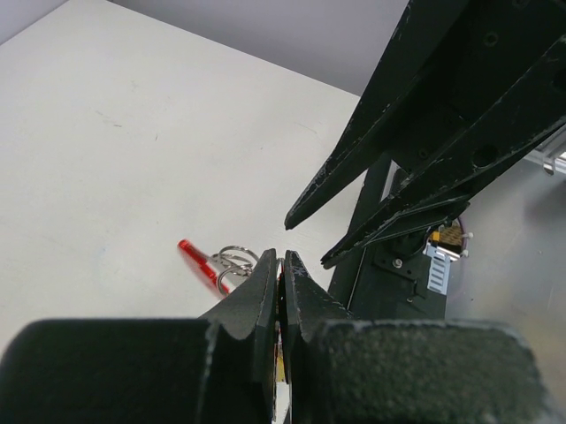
Prompt: From the camera, how far is the spot at pixel (361, 160), in cm? Answer in JSON.
Response: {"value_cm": 16.5}

Prompt: What's the spatial distance between the spot at pixel (99, 299) and the spot at pixel (276, 87), in cm? Answer in JSON.
Response: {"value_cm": 47.7}

Prompt: Give the depth of the spot at pixel (110, 252) relative to the camera. Use cm. Answer in JSON.
Response: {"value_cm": 46.2}

Prompt: The spot at pixel (531, 407) is how far from the camera, in cm? Answer in JSON.
Response: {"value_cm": 2.9}

Prompt: What's the range from the camera to the spot at pixel (112, 288), in cm? Answer in JSON.
Response: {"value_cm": 43.8}

